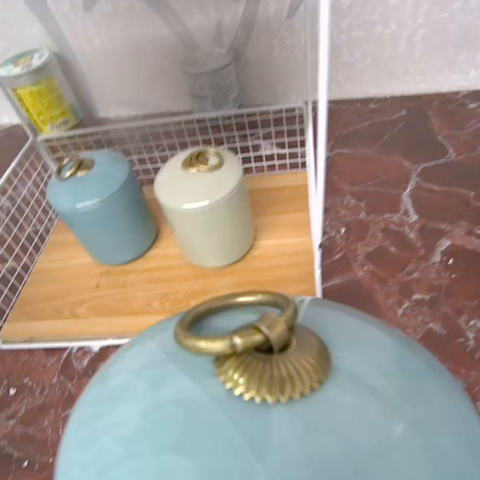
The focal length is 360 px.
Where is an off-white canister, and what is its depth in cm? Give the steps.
Pixel: (203, 196)
Opposite edges: (166, 218), (249, 196)
Span in the image = √((249 − 166)² + (218 − 196)²) = 86 px
Real span ≈ 7.0 cm
Distance = focal length × real span ÷ span in the image = 360 × 7.0 ÷ 86 = 29.3 cm
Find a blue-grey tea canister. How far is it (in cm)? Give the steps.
Pixel: (96, 198)
Opposite edges: (66, 224), (141, 190)
Span in the image = √((141 − 66)² + (224 − 190)²) = 82 px
Real span ≈ 6.9 cm
Distance = focal length × real span ÷ span in the image = 360 × 6.9 ÷ 82 = 30.3 cm
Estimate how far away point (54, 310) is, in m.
0.339
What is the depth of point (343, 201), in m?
0.390
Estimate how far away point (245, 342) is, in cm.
7.1
